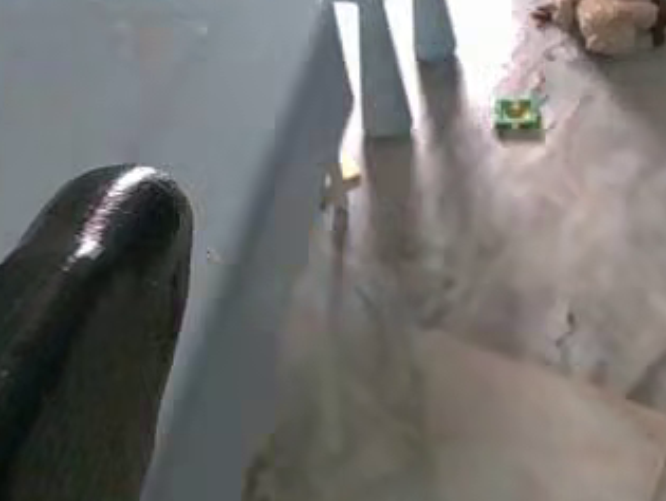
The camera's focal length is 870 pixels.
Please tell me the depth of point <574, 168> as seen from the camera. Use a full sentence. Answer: Point <574, 168> sits 1.245 meters from the camera.
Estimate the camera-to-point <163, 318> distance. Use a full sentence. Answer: Point <163, 318> appears at a camera distance of 0.094 meters.
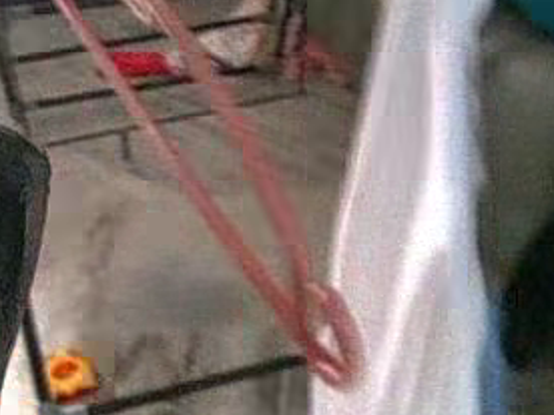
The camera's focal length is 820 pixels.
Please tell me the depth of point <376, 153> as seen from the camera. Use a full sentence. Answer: Point <376, 153> sits 0.408 meters from the camera.
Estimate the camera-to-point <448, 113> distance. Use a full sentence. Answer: Point <448, 113> appears at a camera distance of 0.360 meters.
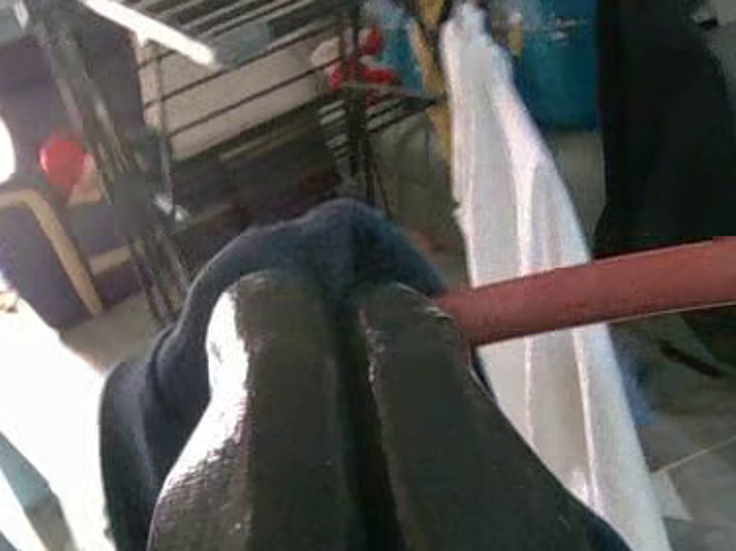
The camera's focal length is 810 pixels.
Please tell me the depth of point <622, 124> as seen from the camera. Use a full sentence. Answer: Point <622, 124> sits 0.891 meters from the camera.
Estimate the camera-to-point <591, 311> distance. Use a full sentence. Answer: Point <591, 311> appears at a camera distance of 0.094 meters.
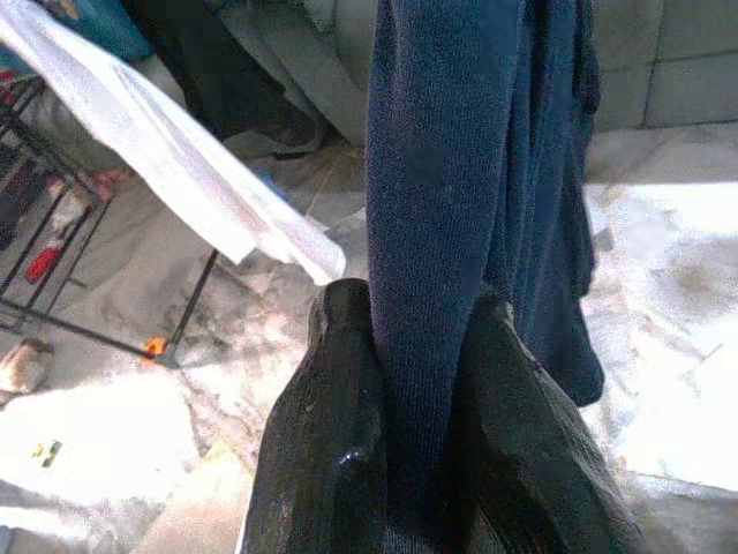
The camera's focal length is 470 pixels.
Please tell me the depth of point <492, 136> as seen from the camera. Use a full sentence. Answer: Point <492, 136> sits 0.068 meters from the camera.
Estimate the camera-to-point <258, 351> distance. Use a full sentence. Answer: Point <258, 351> appears at a camera distance of 1.084 meters.
